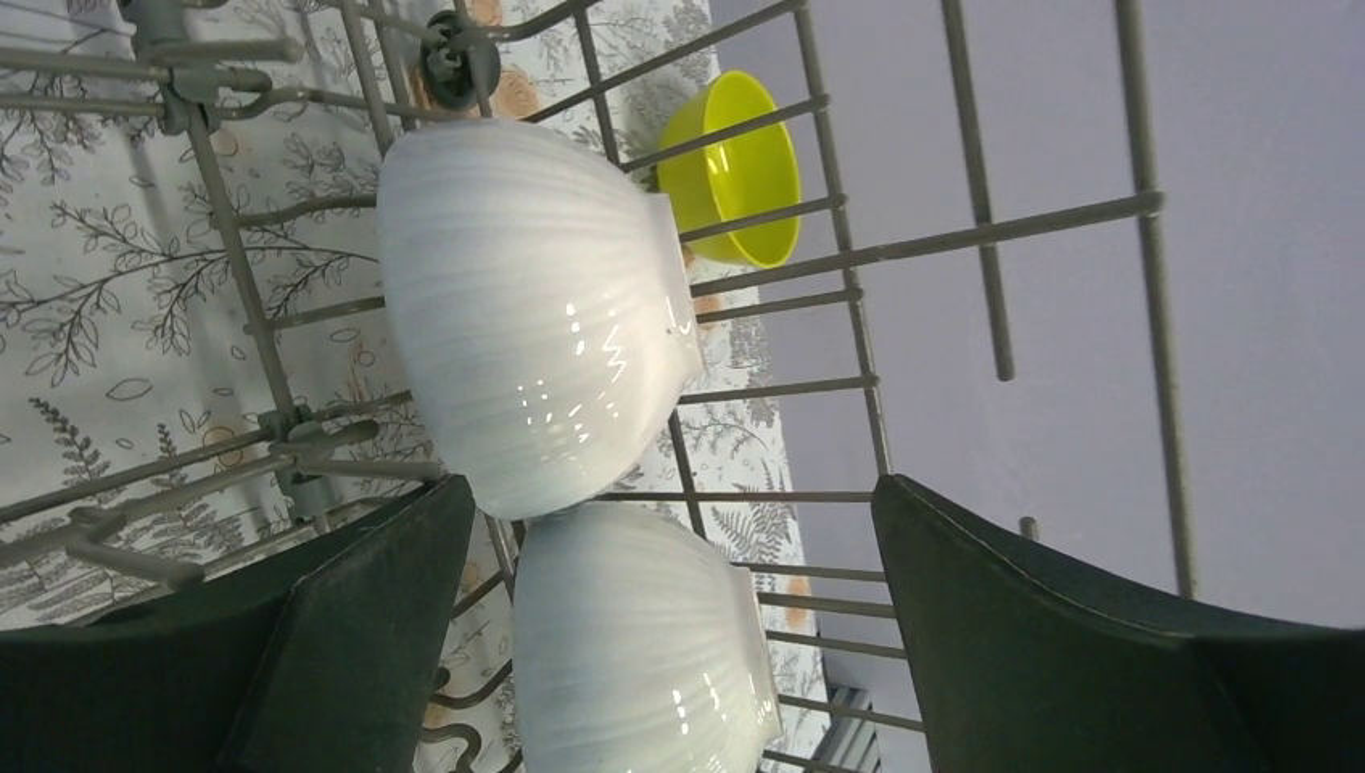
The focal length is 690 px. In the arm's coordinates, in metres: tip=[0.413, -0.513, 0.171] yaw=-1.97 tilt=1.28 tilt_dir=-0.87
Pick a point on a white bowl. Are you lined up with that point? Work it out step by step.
White bowl: at (646, 693)
Where the gripper would land if lowered straight down: (532, 483)
Error right in the picture ≈ 0.031 m
Error up in the picture ≈ -0.055 m
Picture right, in the arm's axes = (cos(yaw), sin(yaw)) = (cos(-1.97), sin(-1.97)) = (-0.389, -0.921)
Picture up, in the arm's axes = (-sin(yaw), cos(yaw)) = (0.921, -0.389)
Move = error right × picture right + error up × picture up = 0.031 × (-0.389, -0.921) + (-0.055) × (0.921, -0.389) = (-0.063, -0.007) m
Goal = tip + move = (0.413, -0.513) + (-0.063, -0.007) = (0.350, -0.520) m
Length of the move = √((-0.063)² + (-0.007)²) = 0.063 m
Lined up (within 0.02 m)? 0.063 ≥ 0.02, so no
